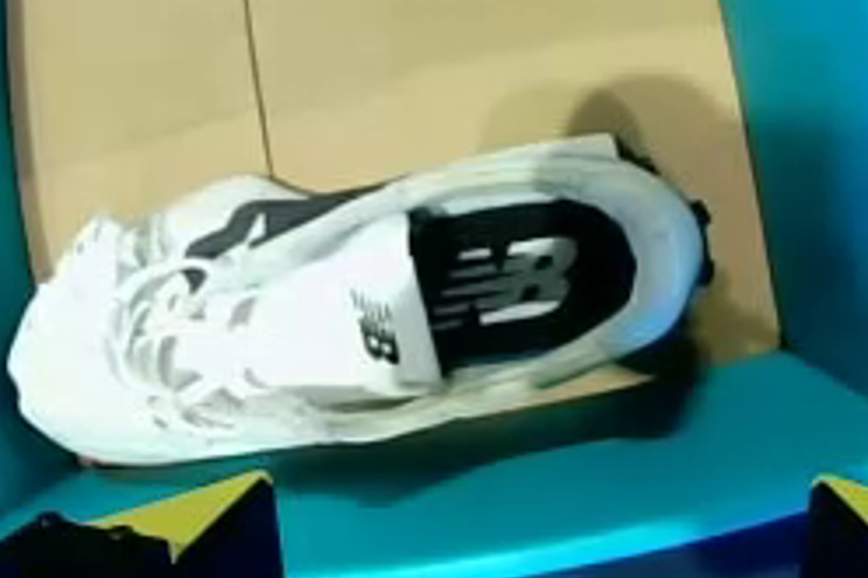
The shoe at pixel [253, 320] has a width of 8.0 cm.
